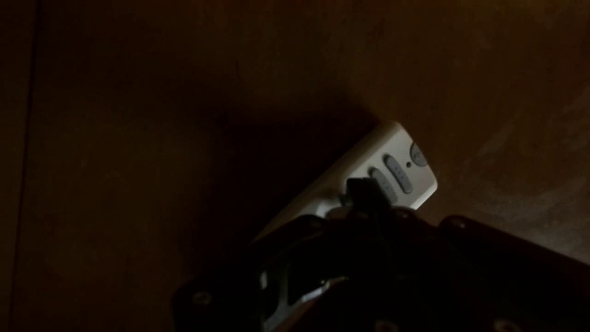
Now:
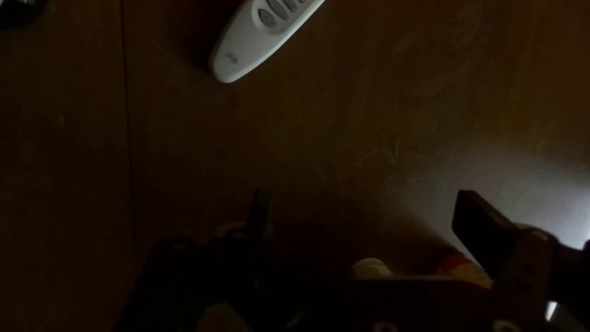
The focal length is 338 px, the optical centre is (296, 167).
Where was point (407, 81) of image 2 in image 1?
[497, 193]
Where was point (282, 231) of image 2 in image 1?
out of view
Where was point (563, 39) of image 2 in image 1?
out of view
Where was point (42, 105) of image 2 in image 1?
out of view
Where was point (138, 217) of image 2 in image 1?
out of view
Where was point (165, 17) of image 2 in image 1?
[117, 60]
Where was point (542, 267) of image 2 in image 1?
on the gripper
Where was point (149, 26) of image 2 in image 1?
[86, 71]
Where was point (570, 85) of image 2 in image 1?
out of view
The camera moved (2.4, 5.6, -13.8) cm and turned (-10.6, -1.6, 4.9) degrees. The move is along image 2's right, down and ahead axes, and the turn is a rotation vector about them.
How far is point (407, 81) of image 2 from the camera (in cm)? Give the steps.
Same point in image 1: (497, 193)
Lens distortion: small
Corrected for the turn = (497, 193) rotated by (10.6, 1.6, -4.9) degrees = (510, 112)
Disparity in x = 510 - 407 = 103 px
Pixels from centre = 510 - 296 = 214 px
Depth = (focal length * move right - pixels from centre * move ahead) / disparity = (338 * 2.4 - 214 * (-13.8)) / 103 = (811.2 - (-2953.2)) / 103 = 3764.4 / 103 = 36.5 cm
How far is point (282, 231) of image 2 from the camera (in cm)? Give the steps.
Same point in image 1: out of view, so can't triangulate
Depth by eye ≈ 38.6 cm
